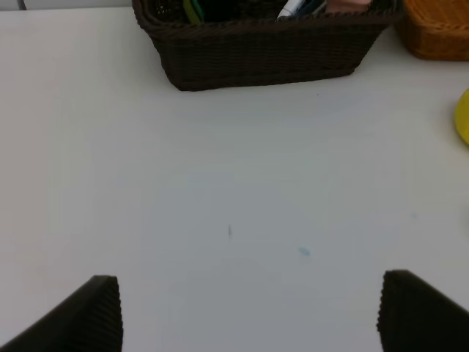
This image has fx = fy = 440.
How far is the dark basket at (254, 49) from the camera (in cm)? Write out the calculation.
Real size ~ 25.1 cm
Edge pixels: (154, 45), (371, 45)
Size in the image = 371 - 154 = 217 px
Depth = focal length * real size / size in the image = 440 * 25.1 / 217 = 50.9 cm
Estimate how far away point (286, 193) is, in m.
0.459
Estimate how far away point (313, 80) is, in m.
0.571
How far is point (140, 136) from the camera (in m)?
0.496
